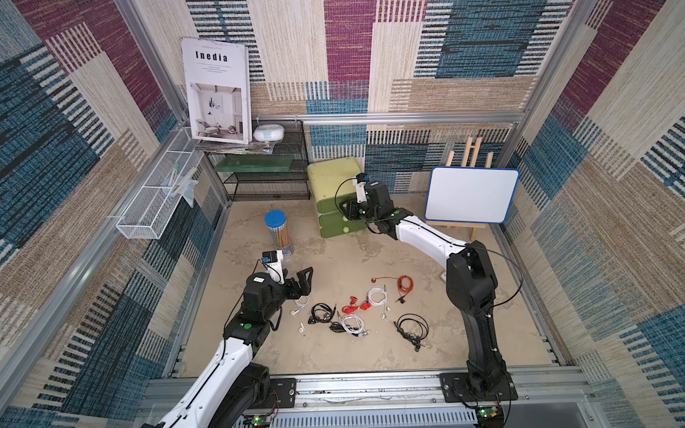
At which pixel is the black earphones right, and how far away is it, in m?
(414, 327), 0.865 m
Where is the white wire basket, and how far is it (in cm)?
(147, 212), 72.3 cm
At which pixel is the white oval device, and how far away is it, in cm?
(267, 133), 87.9 cm
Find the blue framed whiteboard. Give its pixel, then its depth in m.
(485, 195), 0.976 m
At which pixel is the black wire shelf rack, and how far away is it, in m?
(280, 175), 1.180 m
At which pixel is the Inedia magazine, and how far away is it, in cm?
(216, 118), 82.3 cm
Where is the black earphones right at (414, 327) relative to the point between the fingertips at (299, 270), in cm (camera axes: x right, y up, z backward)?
36.0, -18.9, -4.1
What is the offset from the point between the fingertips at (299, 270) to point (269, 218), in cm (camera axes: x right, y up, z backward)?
-11.2, 16.0, -7.2
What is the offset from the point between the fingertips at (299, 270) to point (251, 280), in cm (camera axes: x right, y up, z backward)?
-7.6, 1.4, 19.9
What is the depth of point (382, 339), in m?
0.840
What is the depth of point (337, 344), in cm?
83.5
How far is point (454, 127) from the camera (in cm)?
101.9
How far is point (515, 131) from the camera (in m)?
1.000
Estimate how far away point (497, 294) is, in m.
0.931
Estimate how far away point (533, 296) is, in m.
0.975
